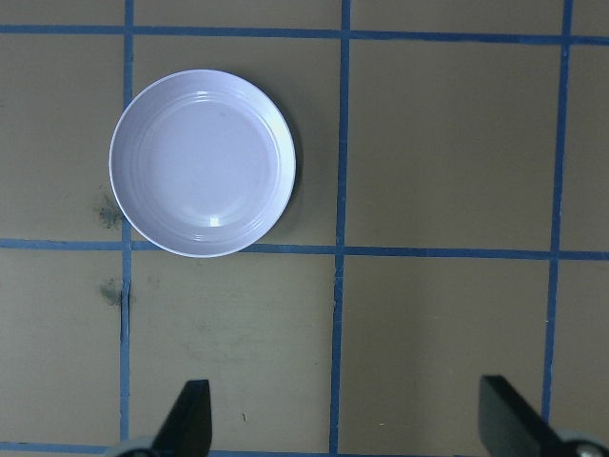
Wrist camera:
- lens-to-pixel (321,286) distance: 49.4 centimetres.
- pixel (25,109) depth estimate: 49.0 centimetres.
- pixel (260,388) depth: 49.9 centimetres.
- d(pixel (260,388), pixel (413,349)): 17.9 centimetres.
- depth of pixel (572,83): 48.3 centimetres.
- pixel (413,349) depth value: 49.6 centimetres.
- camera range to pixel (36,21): 48.7 centimetres.
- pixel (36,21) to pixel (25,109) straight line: 9.8 centimetres.
